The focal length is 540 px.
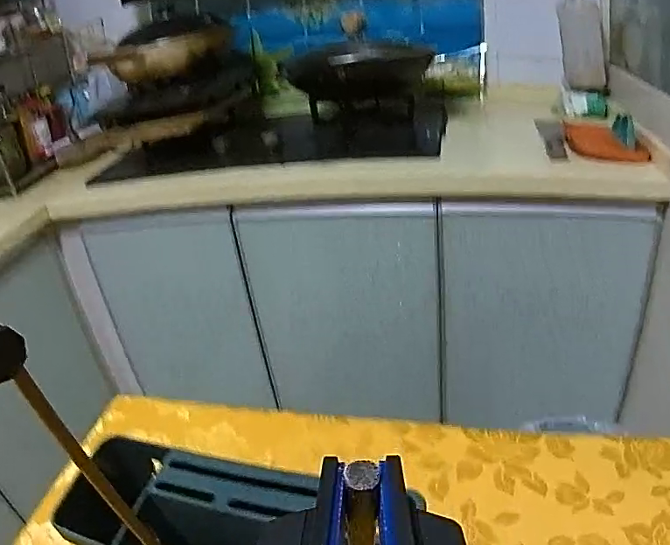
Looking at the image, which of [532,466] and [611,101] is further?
[611,101]

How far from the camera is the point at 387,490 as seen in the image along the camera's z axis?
0.332 ft

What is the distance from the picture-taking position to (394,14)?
1234 millimetres

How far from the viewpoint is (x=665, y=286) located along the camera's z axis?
77.6cm

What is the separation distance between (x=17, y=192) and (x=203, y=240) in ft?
1.873

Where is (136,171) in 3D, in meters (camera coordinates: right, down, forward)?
(-0.422, -0.223, 1.090)

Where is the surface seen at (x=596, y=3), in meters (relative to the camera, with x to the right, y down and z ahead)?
(0.566, -0.623, 0.999)

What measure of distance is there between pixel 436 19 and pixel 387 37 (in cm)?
13.1

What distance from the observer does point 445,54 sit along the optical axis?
1.260 m

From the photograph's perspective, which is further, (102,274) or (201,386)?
(201,386)

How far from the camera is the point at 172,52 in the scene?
1027 mm

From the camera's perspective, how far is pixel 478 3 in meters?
1.175

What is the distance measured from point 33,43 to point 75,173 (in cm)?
44.9

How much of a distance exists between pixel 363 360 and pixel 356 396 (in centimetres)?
10.1

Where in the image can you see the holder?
(156, 513)

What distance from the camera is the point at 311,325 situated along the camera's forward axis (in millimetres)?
1049

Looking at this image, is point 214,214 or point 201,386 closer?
point 214,214

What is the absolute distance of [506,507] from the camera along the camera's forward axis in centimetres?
41.2
